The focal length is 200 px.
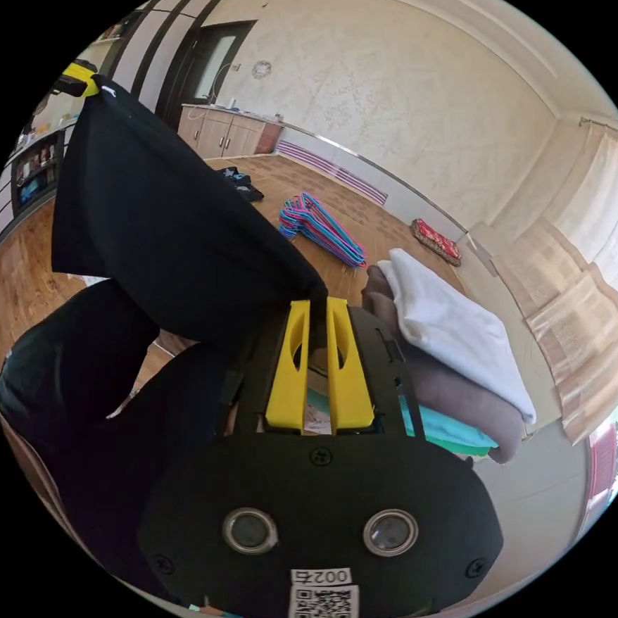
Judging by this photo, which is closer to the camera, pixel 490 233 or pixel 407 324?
pixel 407 324

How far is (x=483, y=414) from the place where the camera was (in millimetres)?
155

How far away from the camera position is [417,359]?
17.7 centimetres

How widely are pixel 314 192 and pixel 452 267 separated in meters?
1.64

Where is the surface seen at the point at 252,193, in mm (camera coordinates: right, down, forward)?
(-274, -538, 818)

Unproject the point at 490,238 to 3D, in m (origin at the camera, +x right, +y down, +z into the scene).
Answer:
(1.990, -0.774, 1.511)

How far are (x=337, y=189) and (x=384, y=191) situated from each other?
0.64m

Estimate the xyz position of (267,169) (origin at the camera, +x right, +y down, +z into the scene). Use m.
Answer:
(-0.347, -1.118, 1.338)

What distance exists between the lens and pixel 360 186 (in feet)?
6.36

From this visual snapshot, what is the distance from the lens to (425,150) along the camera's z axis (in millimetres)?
1474

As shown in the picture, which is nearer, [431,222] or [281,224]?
[281,224]

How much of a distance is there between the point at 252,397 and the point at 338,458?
0.04 metres

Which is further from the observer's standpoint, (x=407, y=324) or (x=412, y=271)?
(x=412, y=271)

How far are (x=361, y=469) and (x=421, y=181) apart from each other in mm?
2552

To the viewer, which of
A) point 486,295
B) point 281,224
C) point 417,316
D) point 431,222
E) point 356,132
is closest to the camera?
point 417,316

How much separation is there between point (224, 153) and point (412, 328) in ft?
8.16

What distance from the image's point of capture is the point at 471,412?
6.29 inches

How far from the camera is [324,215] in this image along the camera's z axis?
855mm

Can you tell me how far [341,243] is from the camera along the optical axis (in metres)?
0.69

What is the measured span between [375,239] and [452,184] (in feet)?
5.18

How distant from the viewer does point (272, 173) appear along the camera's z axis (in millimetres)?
1286

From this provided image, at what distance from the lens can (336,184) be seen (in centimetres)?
186.1

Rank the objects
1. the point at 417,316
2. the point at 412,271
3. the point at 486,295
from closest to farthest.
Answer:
the point at 417,316, the point at 412,271, the point at 486,295
